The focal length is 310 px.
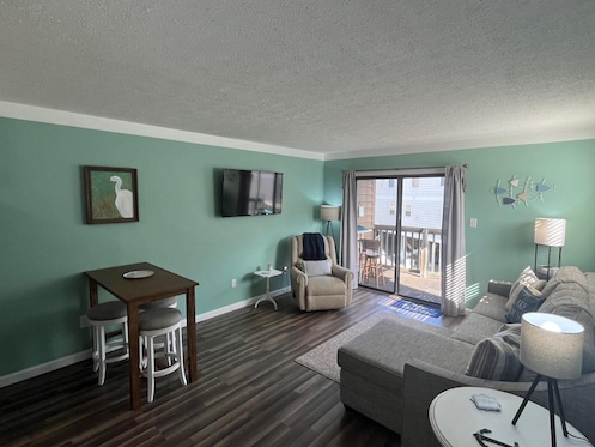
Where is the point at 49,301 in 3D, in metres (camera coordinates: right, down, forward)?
(-2.27, 0.71, 2.93)

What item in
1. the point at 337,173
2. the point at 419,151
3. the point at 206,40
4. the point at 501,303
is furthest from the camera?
the point at 337,173

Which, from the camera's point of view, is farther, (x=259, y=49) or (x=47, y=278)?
(x=47, y=278)

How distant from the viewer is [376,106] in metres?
2.57

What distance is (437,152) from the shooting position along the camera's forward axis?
4.35 m

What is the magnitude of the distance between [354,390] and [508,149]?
3.45m

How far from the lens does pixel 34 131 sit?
9.06 ft

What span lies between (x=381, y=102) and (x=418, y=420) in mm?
2274

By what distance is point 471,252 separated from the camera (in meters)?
4.14

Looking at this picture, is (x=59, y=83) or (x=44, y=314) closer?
(x=59, y=83)

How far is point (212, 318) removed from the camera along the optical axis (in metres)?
4.14

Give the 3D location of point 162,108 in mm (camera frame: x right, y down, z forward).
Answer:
(-1196, -1029, 2762)

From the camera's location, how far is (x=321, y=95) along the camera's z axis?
2320 millimetres

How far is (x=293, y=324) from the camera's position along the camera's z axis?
399cm

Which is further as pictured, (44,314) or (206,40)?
(44,314)

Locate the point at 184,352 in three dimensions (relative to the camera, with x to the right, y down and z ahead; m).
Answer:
(-1.18, 1.37, 3.34)

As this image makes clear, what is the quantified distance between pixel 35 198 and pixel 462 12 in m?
3.45

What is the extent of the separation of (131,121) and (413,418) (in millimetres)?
3624

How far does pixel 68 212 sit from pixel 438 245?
4.92 metres

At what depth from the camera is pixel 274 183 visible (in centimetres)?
468

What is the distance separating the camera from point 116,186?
3239 mm

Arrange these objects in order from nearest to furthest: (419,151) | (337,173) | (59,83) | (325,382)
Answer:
1. (59,83)
2. (325,382)
3. (419,151)
4. (337,173)

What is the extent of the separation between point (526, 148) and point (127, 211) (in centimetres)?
467
